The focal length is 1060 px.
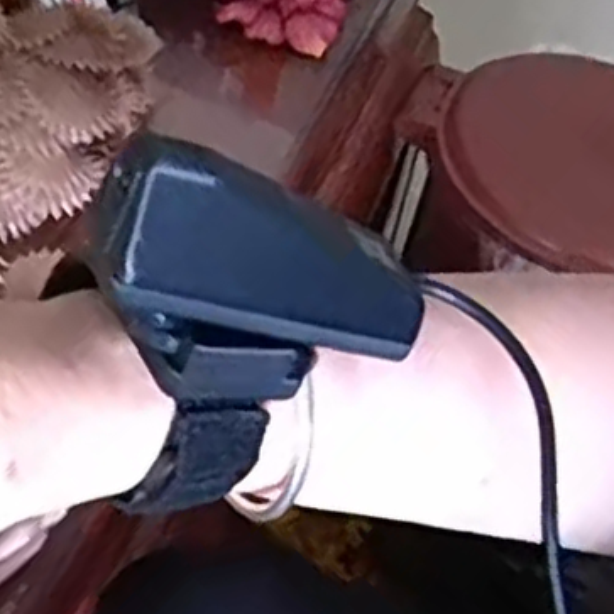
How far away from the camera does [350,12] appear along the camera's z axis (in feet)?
2.00

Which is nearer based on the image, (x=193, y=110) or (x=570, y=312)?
(x=570, y=312)

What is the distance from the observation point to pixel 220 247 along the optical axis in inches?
8.04

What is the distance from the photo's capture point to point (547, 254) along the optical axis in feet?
2.65

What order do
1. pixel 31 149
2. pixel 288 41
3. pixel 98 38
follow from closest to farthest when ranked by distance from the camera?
pixel 31 149 < pixel 98 38 < pixel 288 41

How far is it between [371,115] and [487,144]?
9.8 centimetres

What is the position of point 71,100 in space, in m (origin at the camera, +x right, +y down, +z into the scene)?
(-0.106, -0.093, 0.469)

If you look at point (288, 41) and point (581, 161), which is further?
point (581, 161)

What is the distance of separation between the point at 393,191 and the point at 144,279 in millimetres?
798

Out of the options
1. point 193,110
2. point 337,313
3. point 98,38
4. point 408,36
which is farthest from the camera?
point 408,36

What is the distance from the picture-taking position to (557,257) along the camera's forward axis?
80.8 cm

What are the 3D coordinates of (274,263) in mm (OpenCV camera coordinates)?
(-6, -9, 210)

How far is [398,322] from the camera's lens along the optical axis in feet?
0.74

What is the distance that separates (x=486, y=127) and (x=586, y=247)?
11.9 centimetres

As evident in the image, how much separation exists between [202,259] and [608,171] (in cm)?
68.1

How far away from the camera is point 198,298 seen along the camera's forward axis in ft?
0.67

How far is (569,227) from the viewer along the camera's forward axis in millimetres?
810

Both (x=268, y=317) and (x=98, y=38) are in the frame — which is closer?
(x=268, y=317)

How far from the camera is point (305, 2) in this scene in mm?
576

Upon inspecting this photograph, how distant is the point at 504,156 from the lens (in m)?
0.82

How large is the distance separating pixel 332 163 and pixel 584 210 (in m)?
0.19

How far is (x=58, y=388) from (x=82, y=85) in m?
0.29

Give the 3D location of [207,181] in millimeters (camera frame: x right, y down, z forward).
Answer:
(-19, -24, 199)
